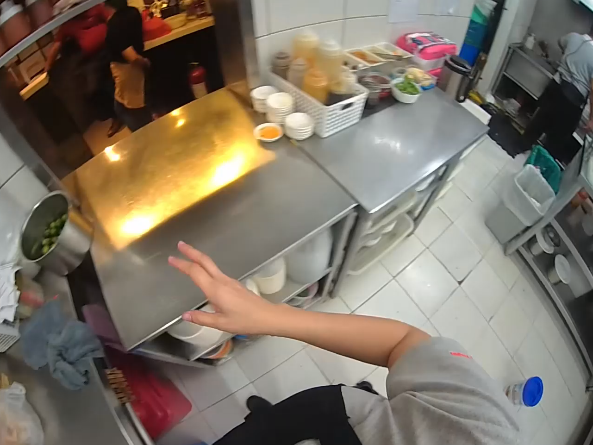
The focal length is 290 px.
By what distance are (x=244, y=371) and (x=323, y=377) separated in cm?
36.1

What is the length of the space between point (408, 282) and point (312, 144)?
0.986 metres

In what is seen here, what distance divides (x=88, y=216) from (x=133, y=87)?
1338mm

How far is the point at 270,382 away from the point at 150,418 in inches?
22.93

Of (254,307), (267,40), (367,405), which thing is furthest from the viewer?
(267,40)

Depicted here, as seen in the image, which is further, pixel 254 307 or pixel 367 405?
pixel 254 307

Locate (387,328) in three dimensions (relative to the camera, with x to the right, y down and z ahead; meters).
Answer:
(0.123, 0.139, 0.347)

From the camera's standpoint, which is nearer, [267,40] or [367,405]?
[367,405]

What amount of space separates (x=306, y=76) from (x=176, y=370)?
1.272 m

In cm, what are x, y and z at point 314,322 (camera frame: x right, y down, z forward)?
(2.3, 12.1, 33.2)

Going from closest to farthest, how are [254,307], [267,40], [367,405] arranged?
1. [367,405]
2. [254,307]
3. [267,40]

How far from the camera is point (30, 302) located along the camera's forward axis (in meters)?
0.446

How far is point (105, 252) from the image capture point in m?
0.568

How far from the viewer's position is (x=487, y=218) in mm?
1514

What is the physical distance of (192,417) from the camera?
3.416 ft

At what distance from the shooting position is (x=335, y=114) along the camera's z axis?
70.2cm

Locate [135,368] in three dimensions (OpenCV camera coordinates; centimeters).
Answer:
(-62.6, 56.5, 87.5)

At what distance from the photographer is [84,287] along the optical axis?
32.88 inches

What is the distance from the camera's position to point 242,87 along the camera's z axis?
79.6 centimetres

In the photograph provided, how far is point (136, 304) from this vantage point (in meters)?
0.463

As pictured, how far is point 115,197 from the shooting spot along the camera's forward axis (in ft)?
2.127

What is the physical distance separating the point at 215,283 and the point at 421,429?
0.877ft
